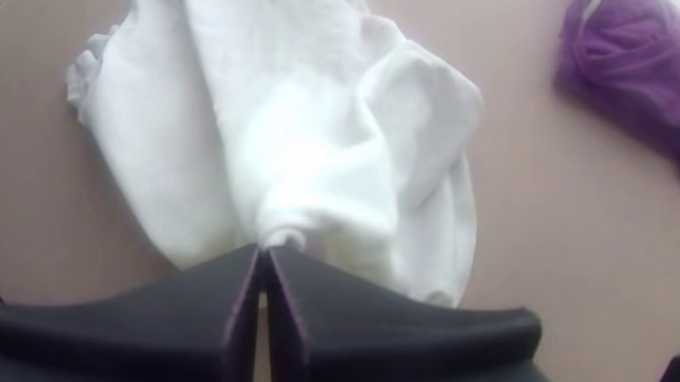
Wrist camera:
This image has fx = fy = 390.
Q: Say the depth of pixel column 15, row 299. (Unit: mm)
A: Pixel column 15, row 299 has a depth from the camera of 358 millimeters.
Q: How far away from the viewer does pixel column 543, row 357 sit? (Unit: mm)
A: Pixel column 543, row 357 appears at a camera distance of 281 millimeters.
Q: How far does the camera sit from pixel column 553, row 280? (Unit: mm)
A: Pixel column 553, row 280 sits 293 millimeters from the camera.
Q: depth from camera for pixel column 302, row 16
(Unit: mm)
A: The range from the camera to pixel column 302, row 16 is 345 millimeters.
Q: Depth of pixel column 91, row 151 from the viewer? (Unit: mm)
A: The distance between the lens and pixel column 91, row 151 is 382 millimeters.
